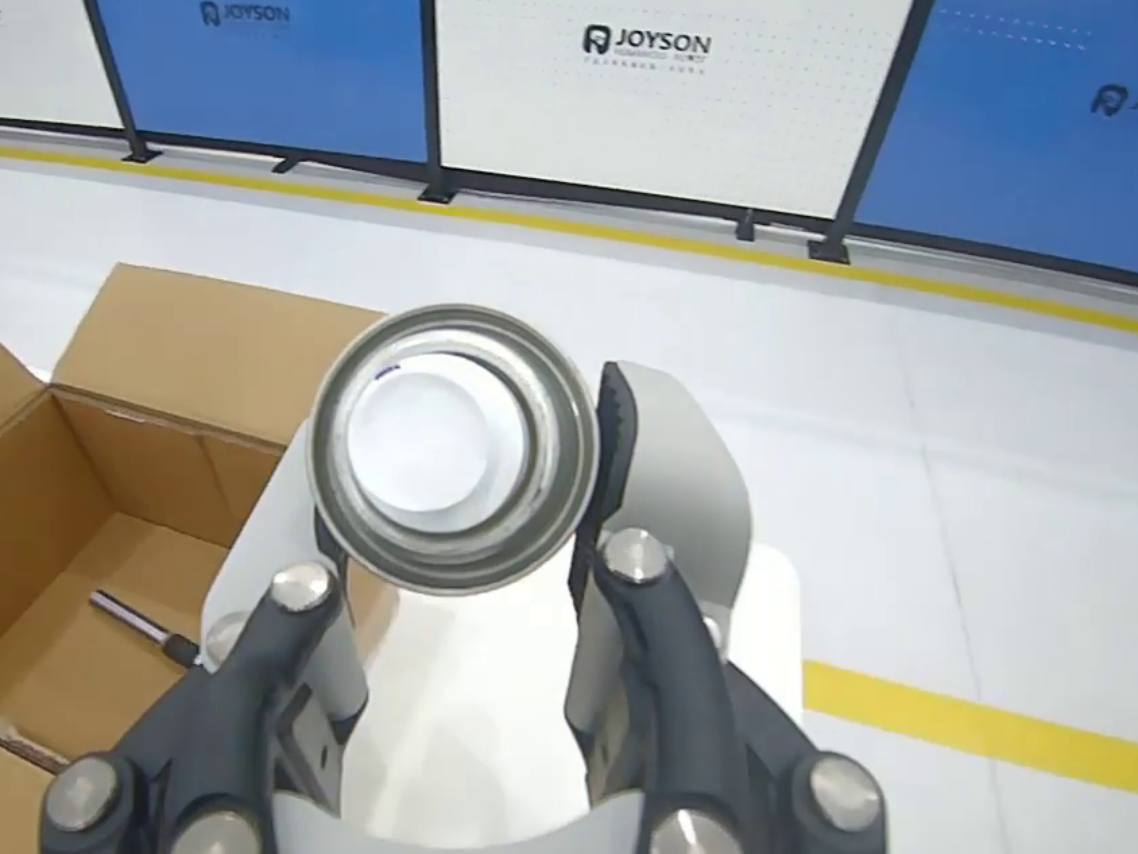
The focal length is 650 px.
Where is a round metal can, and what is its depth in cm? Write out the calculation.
Pixel: (451, 425)
Edges: (453, 305), (453, 594)
Apparent size = 594 - 305 = 289 px
True size ≈ 4.3 cm
Distance = focal length * true size / apparent size = 650 * 4.3 / 289 = 9.7 cm
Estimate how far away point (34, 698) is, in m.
0.482
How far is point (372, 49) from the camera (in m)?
2.194
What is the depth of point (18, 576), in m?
0.525
